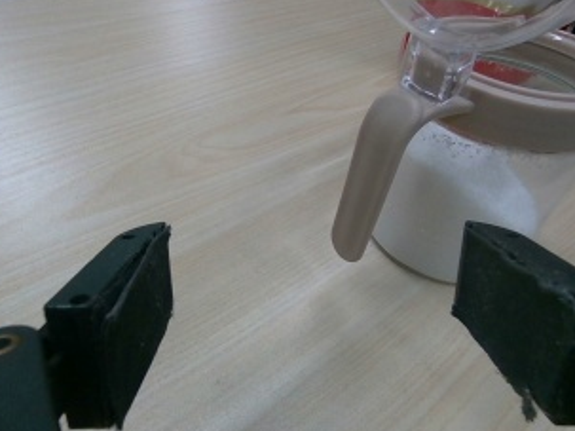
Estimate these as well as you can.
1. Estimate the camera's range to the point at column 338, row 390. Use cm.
15.2 cm
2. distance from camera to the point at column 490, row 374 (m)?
0.160 m
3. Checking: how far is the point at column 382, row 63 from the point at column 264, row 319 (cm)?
27.6 cm
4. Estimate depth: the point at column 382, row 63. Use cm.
36.1 cm
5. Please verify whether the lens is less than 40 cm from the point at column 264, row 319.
yep
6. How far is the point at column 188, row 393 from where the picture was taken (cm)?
14.7 cm
